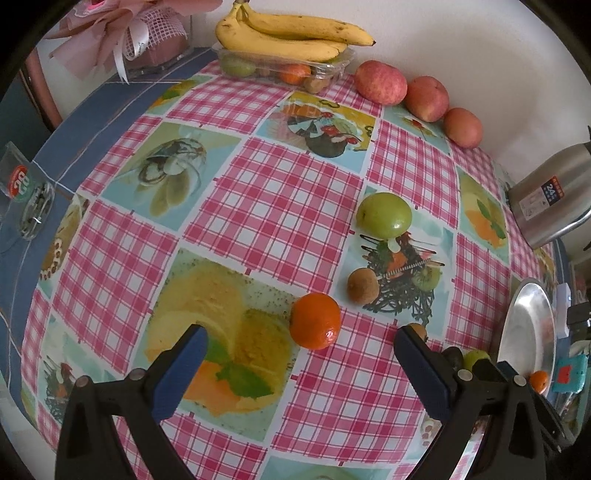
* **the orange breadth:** 1.3 inches.
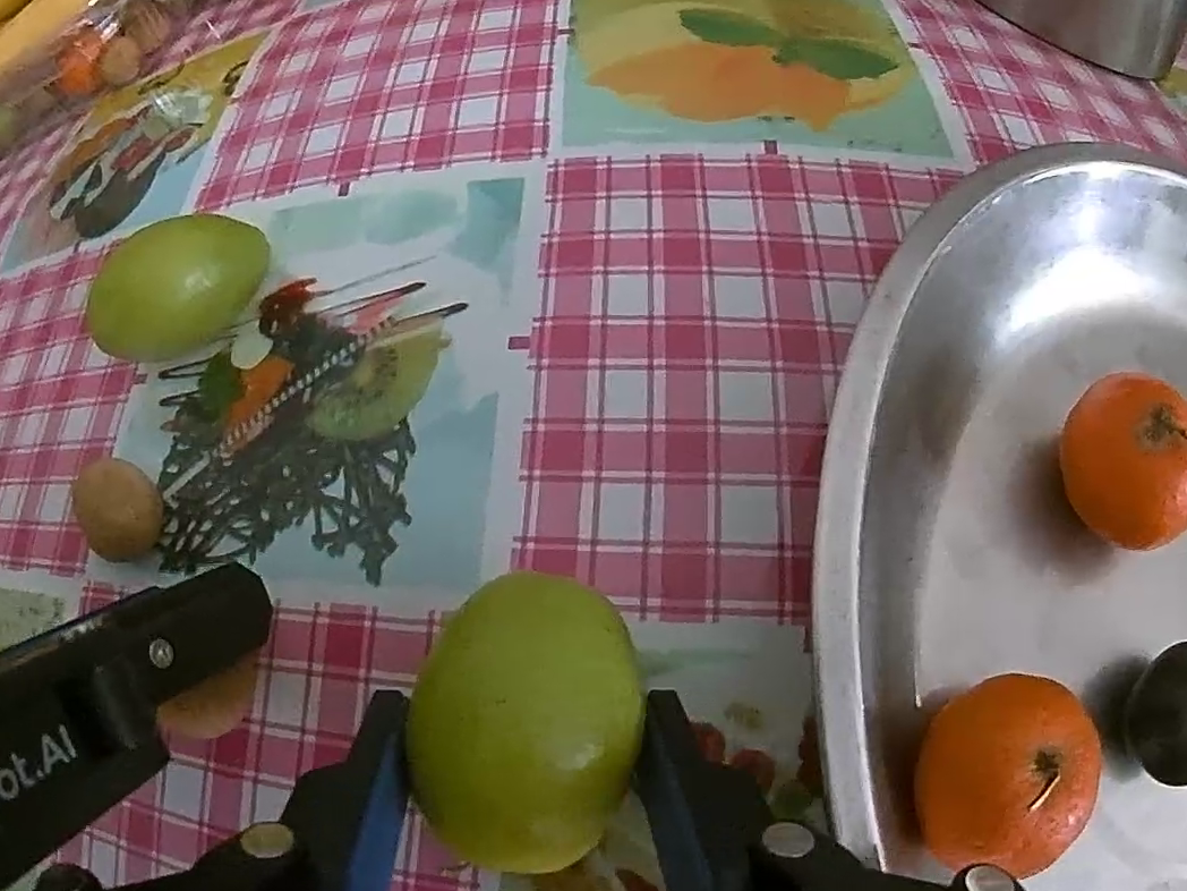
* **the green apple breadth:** 1.4 inches.
